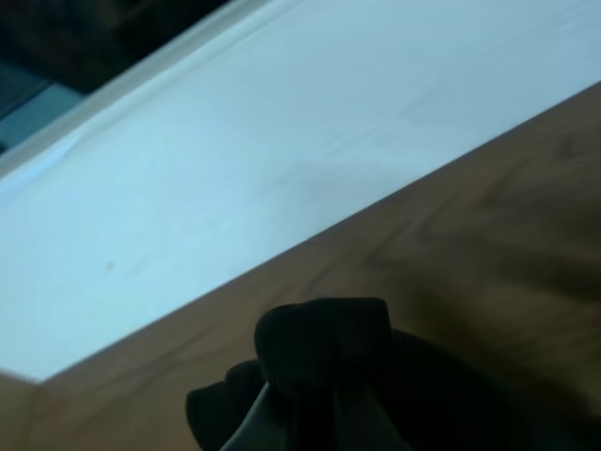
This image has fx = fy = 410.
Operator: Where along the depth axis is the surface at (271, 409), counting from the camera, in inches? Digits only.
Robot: 2.6
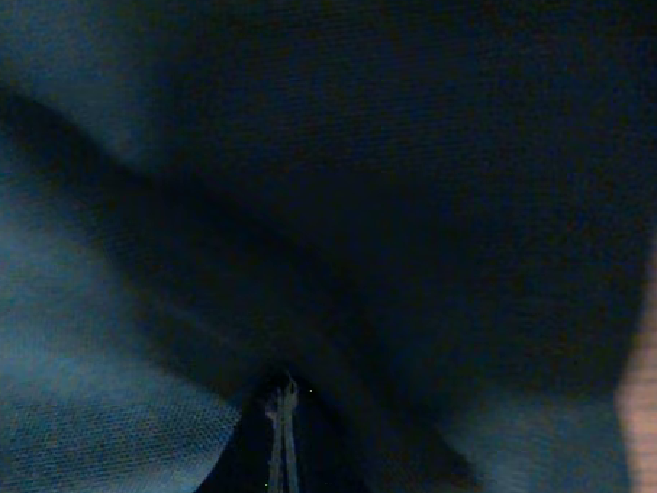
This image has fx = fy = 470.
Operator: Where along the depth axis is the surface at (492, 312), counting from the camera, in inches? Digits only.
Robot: 3.7
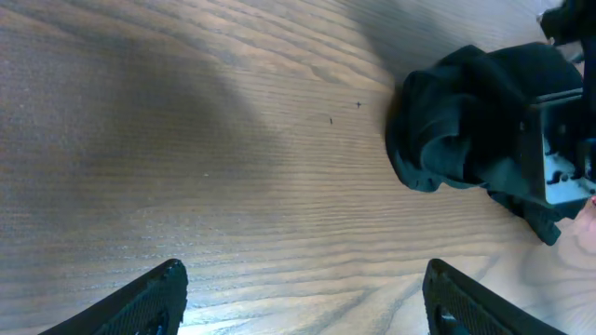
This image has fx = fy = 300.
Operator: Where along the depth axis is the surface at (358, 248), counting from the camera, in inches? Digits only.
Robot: 10.0
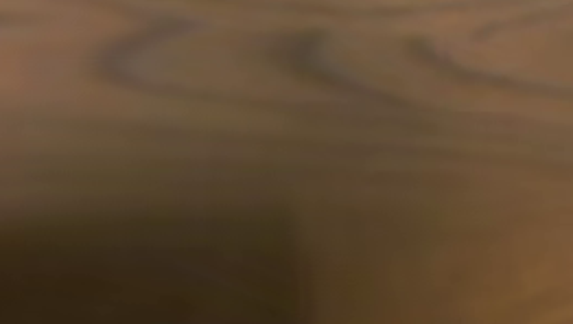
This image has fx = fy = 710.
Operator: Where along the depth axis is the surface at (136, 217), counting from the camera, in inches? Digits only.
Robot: 13.5
